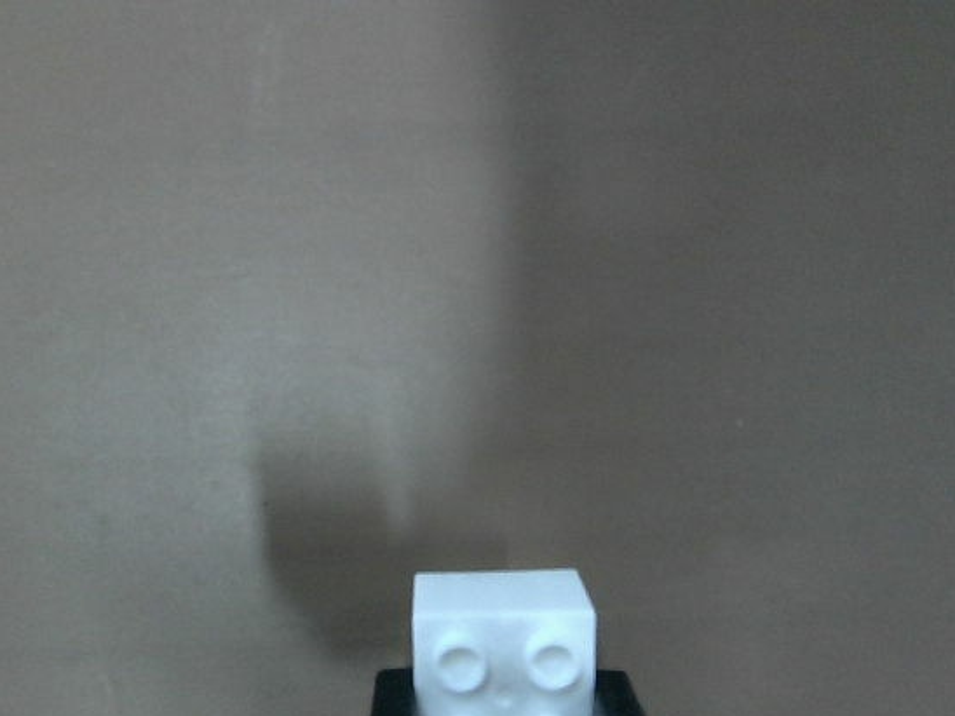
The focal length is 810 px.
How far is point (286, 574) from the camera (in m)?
0.210
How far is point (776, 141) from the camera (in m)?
0.189
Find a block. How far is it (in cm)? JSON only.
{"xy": [502, 640], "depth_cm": 14.5}
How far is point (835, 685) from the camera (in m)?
0.215
